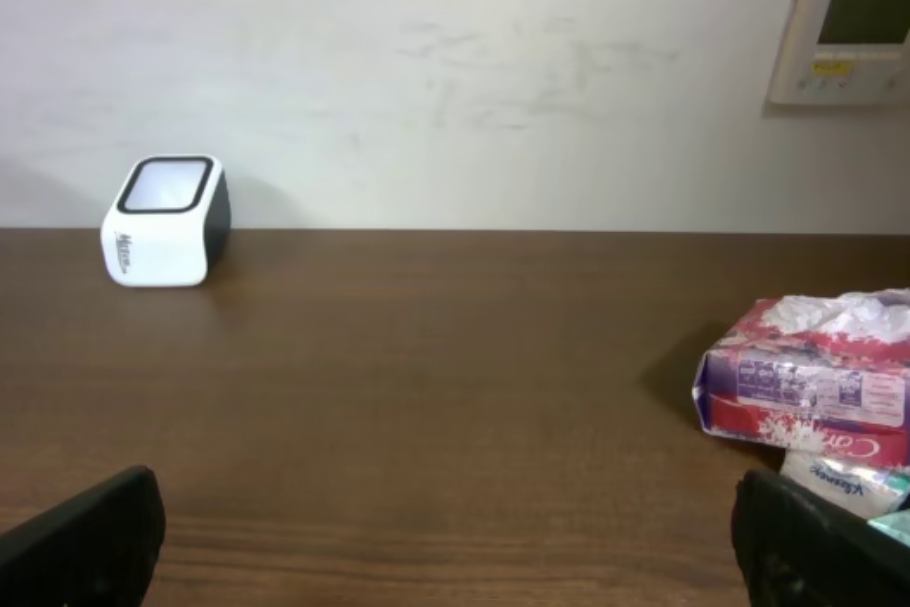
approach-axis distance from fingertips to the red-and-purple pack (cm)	16.0
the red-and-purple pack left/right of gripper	right
